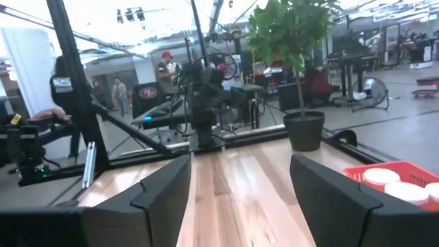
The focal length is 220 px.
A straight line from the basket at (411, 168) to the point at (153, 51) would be 4.02 meters long.
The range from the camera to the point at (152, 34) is 3.80 meters.
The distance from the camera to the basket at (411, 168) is 0.38 meters.
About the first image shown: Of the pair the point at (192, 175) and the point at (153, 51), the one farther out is the point at (153, 51).
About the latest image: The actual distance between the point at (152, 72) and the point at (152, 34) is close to 0.65 meters.
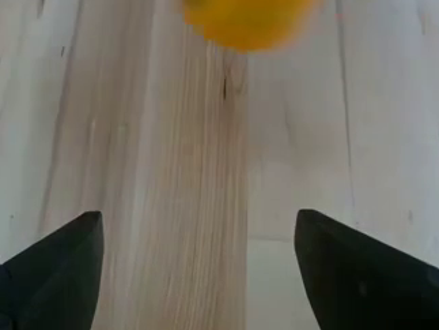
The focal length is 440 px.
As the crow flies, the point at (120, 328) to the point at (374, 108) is 0.14 meters.
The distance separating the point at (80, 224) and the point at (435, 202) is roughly 0.15 meters.
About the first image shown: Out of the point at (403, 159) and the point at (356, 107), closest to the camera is the point at (403, 159).
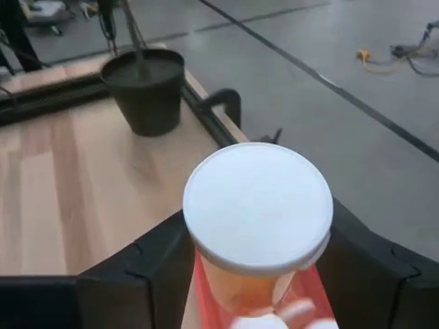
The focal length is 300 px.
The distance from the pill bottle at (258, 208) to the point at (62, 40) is 3.29 meters.
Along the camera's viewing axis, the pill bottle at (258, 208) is 0.09 meters out.
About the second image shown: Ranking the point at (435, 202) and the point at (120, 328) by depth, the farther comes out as the point at (435, 202).
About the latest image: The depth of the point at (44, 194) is 0.39 meters.
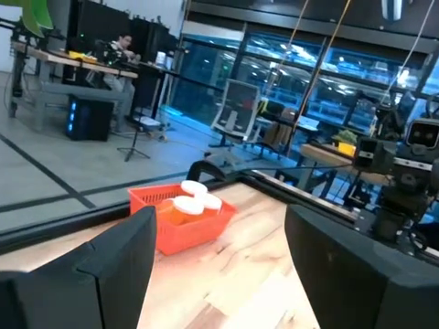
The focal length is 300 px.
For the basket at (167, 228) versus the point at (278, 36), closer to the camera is the basket at (167, 228).
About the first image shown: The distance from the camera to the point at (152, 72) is 4.01 meters.
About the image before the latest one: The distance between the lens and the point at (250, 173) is 0.09 meters.
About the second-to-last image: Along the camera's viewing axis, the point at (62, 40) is 2.79 meters out.
